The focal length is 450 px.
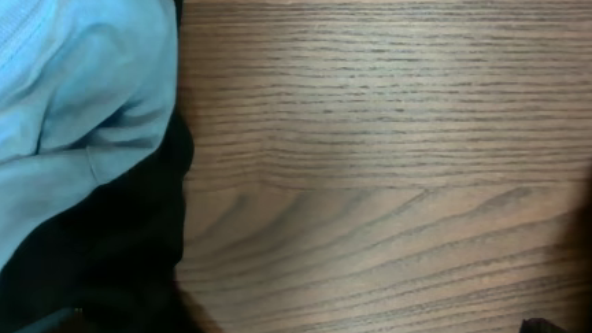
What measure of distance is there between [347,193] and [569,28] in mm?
134

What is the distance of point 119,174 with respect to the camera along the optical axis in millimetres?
188

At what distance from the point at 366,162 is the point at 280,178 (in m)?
0.044

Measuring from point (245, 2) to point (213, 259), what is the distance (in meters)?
0.127

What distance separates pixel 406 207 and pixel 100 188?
145mm

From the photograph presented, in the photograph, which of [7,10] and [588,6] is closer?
[7,10]

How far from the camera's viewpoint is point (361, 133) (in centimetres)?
21.9

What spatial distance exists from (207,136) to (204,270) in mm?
70

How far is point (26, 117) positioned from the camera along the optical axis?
17.9 centimetres

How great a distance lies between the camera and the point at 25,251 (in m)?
0.184

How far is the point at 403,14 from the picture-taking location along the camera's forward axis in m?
0.209

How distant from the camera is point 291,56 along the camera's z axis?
0.693 feet

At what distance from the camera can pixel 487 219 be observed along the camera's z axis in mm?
230

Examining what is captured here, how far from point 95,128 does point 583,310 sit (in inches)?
10.56

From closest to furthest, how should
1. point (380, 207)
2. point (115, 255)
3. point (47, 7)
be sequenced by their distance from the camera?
point (47, 7) → point (115, 255) → point (380, 207)

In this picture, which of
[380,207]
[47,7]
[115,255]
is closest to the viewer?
[47,7]

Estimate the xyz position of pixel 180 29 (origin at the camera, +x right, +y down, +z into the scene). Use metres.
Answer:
(-0.053, -0.063, 0.207)

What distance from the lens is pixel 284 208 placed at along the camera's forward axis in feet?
0.741

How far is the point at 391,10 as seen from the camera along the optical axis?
0.209m

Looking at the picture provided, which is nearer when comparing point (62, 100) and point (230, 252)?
point (62, 100)

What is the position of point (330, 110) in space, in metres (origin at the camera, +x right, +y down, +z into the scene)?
(0.017, -0.027, 0.217)

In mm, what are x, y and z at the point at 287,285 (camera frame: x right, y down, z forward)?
(-5, 63, 234)
